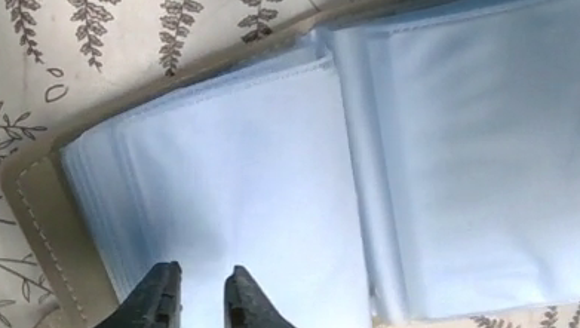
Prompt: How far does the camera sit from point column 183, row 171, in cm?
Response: 13.9 centimetres.

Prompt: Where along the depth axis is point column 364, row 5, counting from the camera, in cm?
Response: 15.5 centimetres.

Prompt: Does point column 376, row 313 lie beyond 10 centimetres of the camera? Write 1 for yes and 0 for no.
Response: 1

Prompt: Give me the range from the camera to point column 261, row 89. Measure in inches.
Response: 5.6 inches.

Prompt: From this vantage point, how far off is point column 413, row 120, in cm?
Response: 15.6 centimetres.

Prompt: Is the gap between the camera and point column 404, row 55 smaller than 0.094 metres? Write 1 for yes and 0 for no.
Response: 0

